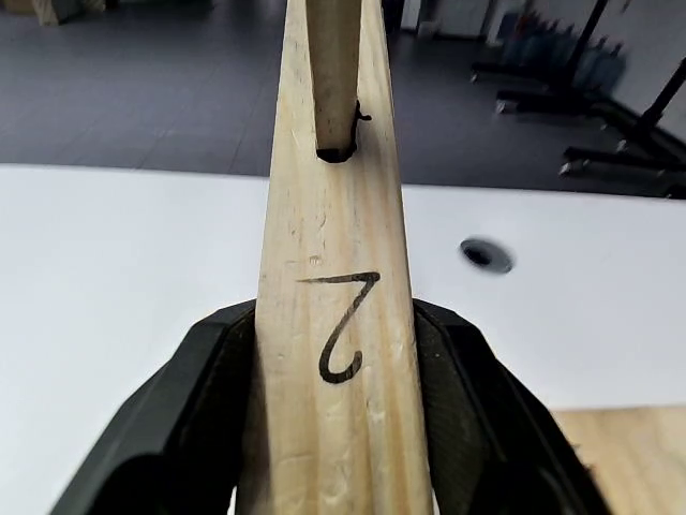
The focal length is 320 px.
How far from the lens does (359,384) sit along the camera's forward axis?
75 mm

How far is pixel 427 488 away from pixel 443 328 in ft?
0.108

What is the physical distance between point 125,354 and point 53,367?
0.155ft

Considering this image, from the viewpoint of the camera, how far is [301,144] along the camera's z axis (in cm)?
10.7

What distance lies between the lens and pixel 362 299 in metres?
0.084

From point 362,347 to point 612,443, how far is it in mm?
220

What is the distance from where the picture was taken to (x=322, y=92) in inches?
3.50

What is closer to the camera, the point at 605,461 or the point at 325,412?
the point at 325,412

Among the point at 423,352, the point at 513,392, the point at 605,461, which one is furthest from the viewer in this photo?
the point at 605,461

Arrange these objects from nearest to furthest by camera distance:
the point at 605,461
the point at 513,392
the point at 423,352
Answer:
1. the point at 513,392
2. the point at 423,352
3. the point at 605,461

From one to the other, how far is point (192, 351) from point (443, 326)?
0.179ft

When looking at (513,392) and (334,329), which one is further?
(334,329)

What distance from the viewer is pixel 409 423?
0.071m

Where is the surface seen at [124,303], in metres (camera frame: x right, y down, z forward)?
(-0.183, 0.018, 0.274)

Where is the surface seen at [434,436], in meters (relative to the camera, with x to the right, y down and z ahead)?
(0.020, 0.033, 0.070)

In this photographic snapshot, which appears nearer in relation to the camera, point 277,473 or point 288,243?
point 277,473

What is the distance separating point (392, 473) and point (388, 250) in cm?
5.3

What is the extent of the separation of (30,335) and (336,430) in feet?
0.967

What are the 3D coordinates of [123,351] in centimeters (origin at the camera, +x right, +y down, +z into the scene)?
(-16.4, 5.3, 24.5)

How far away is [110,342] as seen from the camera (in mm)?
249

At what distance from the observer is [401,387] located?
7.4cm

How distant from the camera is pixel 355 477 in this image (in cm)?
6.7

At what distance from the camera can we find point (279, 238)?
3.66 inches
